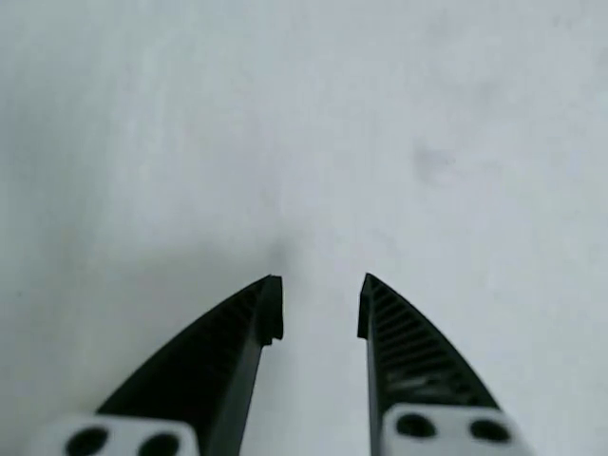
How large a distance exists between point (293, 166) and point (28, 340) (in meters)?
0.119

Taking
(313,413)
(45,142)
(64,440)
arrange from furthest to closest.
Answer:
(45,142), (313,413), (64,440)

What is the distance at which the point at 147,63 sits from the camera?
0.590 ft

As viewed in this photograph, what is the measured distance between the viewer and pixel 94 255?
0.551ft

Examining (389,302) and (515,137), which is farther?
(515,137)

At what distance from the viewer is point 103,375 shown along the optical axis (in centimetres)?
15.8

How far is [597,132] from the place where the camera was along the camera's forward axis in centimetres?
17.3

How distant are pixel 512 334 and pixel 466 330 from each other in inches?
0.65

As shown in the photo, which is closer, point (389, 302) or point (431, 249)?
point (389, 302)

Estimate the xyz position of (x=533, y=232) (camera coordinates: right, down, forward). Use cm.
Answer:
(8.8, 0.2, 16.6)

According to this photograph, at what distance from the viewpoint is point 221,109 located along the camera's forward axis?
0.176 meters

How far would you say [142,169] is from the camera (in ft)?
0.569

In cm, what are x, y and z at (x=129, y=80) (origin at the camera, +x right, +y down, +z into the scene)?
(-7.2, -6.1, 17.8)

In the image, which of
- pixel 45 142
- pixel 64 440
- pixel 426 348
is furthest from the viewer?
pixel 45 142

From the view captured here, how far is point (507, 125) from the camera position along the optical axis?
0.174 meters

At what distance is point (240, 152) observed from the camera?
17.3 cm

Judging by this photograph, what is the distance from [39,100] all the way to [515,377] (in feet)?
0.705

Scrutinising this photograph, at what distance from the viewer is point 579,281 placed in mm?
162

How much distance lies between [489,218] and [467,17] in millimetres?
88

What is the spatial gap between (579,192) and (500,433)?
13.1 cm

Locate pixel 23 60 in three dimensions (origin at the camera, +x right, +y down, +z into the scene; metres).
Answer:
(-0.119, -0.071, 0.181)

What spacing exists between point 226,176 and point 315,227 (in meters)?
0.042

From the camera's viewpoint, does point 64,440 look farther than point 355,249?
No
